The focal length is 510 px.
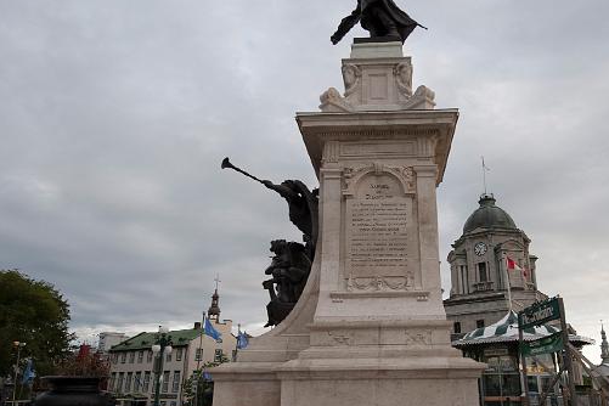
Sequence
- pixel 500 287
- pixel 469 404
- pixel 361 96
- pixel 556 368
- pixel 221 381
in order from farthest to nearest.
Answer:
pixel 500 287, pixel 556 368, pixel 361 96, pixel 221 381, pixel 469 404

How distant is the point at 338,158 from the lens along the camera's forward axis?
379 inches

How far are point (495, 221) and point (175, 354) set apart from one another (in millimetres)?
52661

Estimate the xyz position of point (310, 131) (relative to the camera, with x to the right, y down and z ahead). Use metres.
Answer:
(0.16, -1.33, 9.73)

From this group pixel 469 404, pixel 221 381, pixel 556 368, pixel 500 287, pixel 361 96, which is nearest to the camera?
pixel 469 404

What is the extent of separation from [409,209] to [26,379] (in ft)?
143

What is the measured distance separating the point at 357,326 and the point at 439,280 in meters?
1.56

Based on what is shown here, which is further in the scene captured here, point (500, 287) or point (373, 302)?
point (500, 287)

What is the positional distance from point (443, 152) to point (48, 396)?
7832 millimetres

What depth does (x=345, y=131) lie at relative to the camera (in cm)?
967

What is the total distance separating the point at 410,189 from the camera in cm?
912

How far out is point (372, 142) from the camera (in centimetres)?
965

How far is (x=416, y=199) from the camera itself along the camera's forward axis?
908cm

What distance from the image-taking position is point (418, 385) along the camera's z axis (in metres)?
7.40

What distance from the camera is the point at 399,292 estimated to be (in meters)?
8.45

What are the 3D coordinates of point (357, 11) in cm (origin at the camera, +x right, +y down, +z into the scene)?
(131, -447, 1215)

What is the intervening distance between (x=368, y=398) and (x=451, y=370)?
1.32 m

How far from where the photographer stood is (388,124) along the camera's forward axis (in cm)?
943

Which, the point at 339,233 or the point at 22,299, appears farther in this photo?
the point at 22,299

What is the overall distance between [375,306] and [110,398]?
4.34 m

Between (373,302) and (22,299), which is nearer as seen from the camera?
(373,302)

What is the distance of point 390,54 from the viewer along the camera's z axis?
35.8 feet

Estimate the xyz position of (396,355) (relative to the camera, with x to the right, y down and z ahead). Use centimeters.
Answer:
(147, 241, 779)
